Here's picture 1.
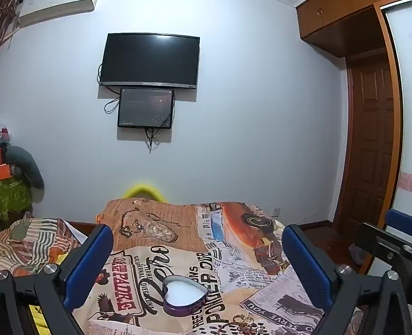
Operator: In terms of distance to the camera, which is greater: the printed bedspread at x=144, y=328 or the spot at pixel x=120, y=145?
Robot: The spot at pixel x=120, y=145
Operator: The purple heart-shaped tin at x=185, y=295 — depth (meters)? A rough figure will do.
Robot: Approx. 0.4 m
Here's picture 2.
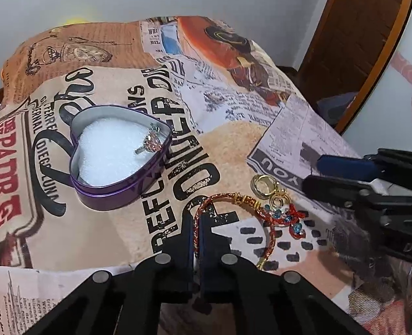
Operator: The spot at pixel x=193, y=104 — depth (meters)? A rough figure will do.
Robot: Approx. 0.3 m
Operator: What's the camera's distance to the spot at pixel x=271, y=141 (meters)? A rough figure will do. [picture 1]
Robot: Approx. 1.7 m
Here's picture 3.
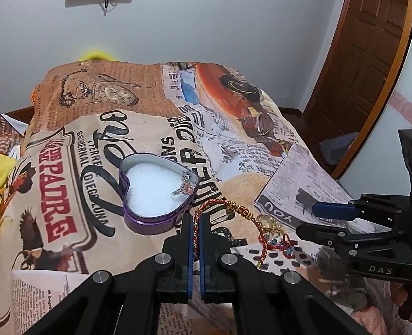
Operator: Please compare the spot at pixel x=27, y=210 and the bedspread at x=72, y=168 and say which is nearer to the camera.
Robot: The spot at pixel x=27, y=210
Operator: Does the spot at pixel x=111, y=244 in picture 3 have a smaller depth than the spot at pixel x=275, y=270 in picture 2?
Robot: No
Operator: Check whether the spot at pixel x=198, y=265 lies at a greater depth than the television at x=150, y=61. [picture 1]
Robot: No
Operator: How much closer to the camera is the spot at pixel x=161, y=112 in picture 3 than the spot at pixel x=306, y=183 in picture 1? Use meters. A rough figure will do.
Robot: 1.5 m
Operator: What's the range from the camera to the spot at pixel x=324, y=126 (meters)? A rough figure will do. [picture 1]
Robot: Approx. 1.9 m
